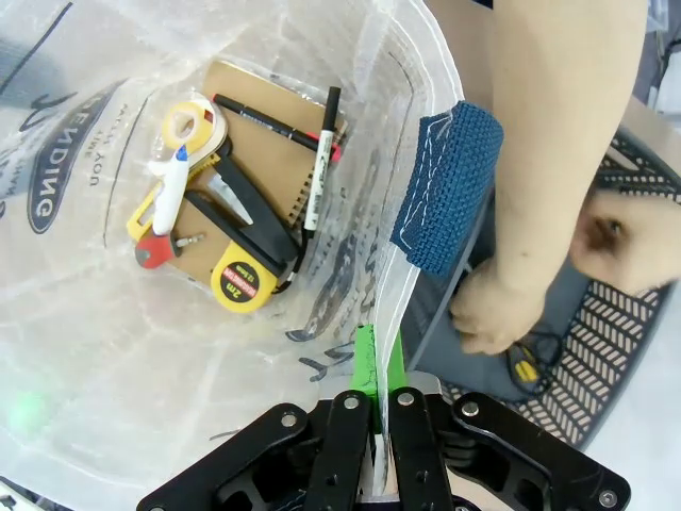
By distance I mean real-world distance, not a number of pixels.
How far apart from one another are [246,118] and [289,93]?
3.9 centimetres

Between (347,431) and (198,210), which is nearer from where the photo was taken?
(347,431)

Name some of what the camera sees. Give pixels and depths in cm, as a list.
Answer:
- squat yellow tape measure (245, 282): 29.1 cm
- flat brown notebook (249, 142): 27.8 cm

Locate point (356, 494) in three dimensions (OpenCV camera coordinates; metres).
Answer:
(0.002, 0.050, 0.073)

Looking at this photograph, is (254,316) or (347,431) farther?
(254,316)

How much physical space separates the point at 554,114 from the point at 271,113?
19.6 cm

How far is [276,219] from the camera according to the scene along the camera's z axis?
10.78 inches

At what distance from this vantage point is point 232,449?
0.284 ft

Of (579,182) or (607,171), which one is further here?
(607,171)

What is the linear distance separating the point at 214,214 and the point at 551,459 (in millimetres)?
259

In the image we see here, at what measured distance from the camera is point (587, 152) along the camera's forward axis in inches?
6.52

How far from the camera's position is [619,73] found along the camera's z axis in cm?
13.3

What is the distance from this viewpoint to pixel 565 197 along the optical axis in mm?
186

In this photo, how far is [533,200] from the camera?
0.640 ft

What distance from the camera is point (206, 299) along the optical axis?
298 mm

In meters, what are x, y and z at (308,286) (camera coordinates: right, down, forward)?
(-0.029, 0.019, 0.298)

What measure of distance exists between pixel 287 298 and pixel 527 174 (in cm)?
19.8

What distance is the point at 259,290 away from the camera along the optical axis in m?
0.29
